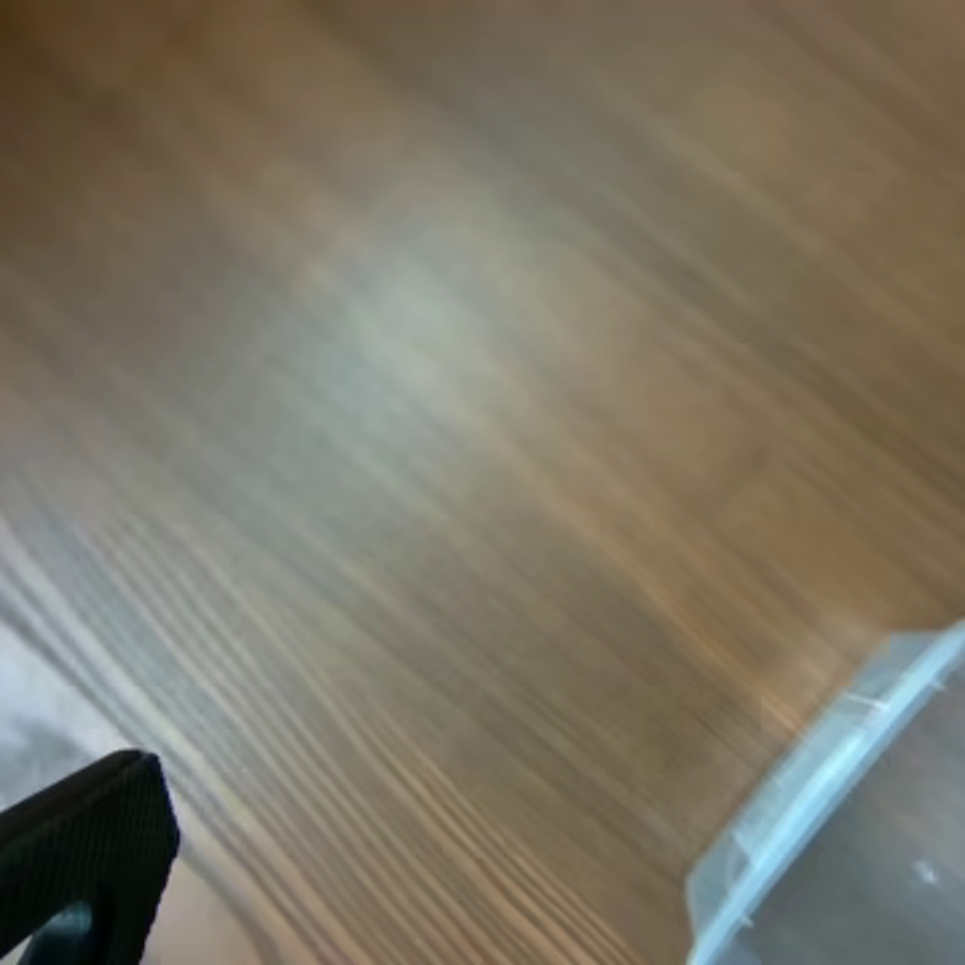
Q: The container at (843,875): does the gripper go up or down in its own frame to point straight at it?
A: Move down.
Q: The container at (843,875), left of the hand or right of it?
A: I'm going with right.
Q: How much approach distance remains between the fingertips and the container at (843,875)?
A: Approx. 8.5 in.
